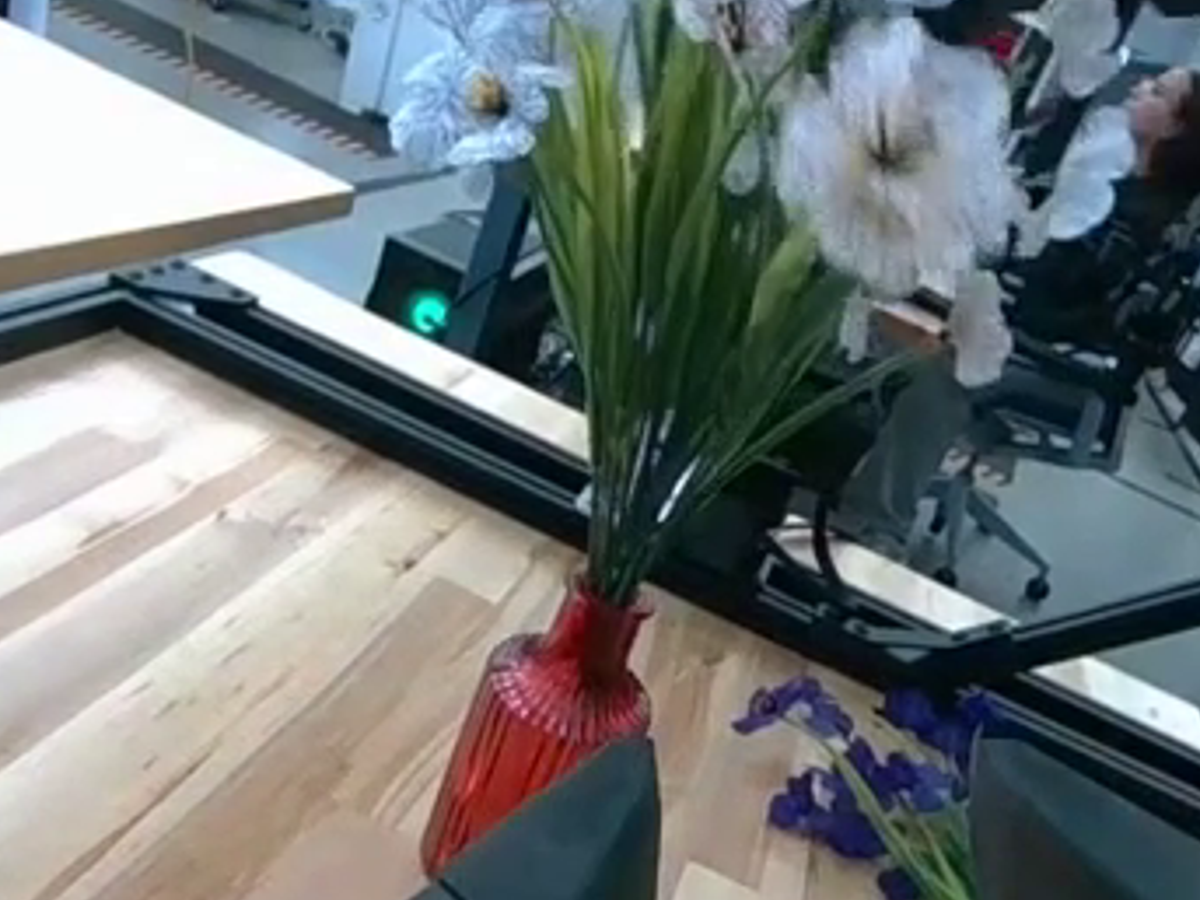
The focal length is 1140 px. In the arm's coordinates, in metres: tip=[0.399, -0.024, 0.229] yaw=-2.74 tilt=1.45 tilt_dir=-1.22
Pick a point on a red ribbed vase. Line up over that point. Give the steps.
Red ribbed vase: pixel (533, 740)
Where the gripper would land: below the image
Gap right in the image: about -0.015 m
Gap up in the image: about 0.191 m
Image right, in the arm's axes = (cos(yaw), sin(yaw)) = (cos(-2.74), sin(-2.74)) = (-0.920, -0.391)
Image up, in the arm's axes = (-sin(yaw), cos(yaw)) = (0.391, -0.920)
Move = gap right * image right + gap up * image up = -0.015 * (-0.920, -0.391) + 0.191 * (0.391, -0.920) = (0.088, -0.170) m
Target = tip + move = (0.399, -0.024) + (0.088, -0.170) = (0.487, -0.194) m
Length of the move = sqrt(0.088^2 + (-0.170)^2) = 0.191 m
Lined up already (within 0.02 m)? 0.191 >= 0.02, so no
